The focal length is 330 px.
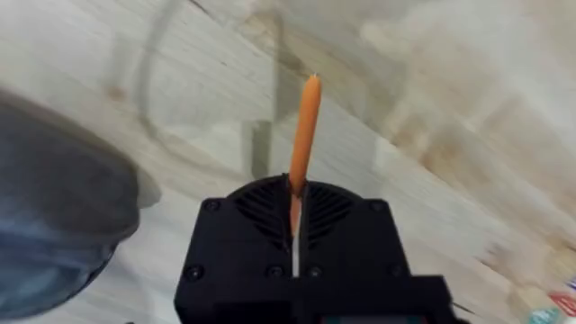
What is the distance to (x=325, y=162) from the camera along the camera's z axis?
27.8 cm

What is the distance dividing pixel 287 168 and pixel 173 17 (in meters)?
0.140

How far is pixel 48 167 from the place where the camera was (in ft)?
0.655

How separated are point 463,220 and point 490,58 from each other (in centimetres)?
15.7

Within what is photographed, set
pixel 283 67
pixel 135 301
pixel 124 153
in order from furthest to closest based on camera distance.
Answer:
1. pixel 135 301
2. pixel 124 153
3. pixel 283 67

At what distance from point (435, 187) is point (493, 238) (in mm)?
102

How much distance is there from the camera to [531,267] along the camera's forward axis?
0.365m

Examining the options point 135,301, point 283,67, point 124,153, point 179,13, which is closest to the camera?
point 179,13

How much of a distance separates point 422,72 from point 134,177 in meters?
0.241

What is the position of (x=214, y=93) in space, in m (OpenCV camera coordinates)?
(-0.057, -0.047, 0.241)

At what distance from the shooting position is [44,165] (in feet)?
0.653

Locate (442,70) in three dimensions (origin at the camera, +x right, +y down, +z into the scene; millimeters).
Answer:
(114, -66, 250)

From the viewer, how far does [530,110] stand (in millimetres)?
274

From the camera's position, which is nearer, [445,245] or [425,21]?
[425,21]

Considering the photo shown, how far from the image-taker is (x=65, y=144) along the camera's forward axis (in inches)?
8.89

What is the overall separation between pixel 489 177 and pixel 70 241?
33.0 cm

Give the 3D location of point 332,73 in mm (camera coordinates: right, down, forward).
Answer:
(30, -62, 242)

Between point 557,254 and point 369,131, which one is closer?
point 369,131

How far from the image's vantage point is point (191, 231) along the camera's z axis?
29.8 cm

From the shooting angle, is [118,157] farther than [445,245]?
No

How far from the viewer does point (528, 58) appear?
0.825 ft

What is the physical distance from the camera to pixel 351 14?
224 millimetres

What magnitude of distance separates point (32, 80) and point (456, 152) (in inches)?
12.99
